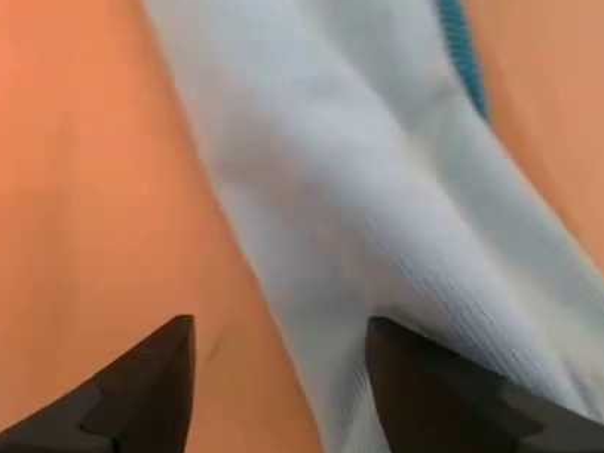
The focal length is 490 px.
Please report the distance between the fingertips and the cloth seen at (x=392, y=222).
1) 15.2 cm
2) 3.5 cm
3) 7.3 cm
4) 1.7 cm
2)
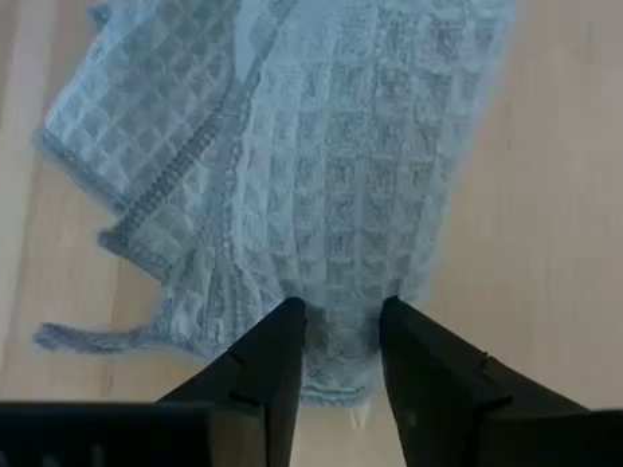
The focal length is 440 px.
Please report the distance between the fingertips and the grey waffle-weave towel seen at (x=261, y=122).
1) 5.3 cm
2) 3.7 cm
1)
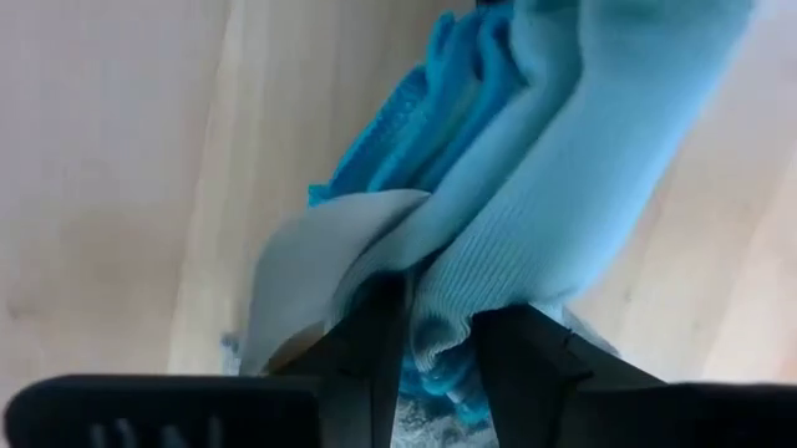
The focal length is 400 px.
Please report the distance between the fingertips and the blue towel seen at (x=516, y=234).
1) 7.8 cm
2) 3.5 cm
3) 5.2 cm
2)
